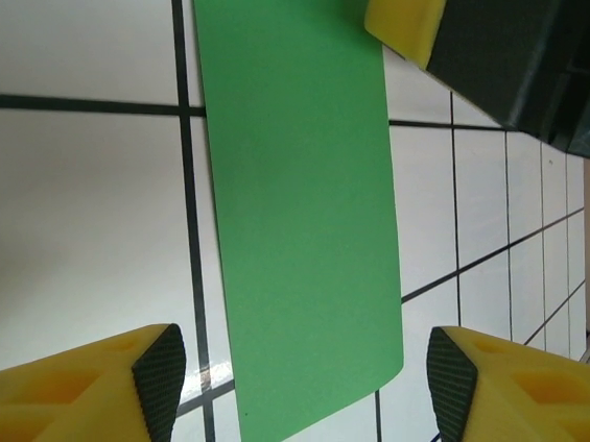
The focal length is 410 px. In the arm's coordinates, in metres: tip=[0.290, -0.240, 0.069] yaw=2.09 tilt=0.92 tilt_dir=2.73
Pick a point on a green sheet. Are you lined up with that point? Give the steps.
Green sheet: pixel (293, 81)
Spot straight below the gripper: (172, 301)
Gap right in the image ~ 0.053 m
Gap up in the image ~ 0.084 m
Image right, in the arm's axes = (cos(yaw), sin(yaw)) = (cos(2.09), sin(2.09)) = (-0.496, 0.868)
Image up, in the arm's axes = (-sin(yaw), cos(yaw)) = (-0.868, -0.496)
Move = gap right * image right + gap up * image up = 0.053 * (-0.496, 0.868) + 0.084 * (-0.868, -0.496) = (-0.099, 0.004) m
New position = tip + move = (0.290, -0.240) + (-0.099, 0.004) = (0.191, -0.236) m
Length of the move = sqrt((-0.099)**2 + 0.004**2) = 0.099 m
Lined up (within 0.02 m)? 0.099 >= 0.02, so no
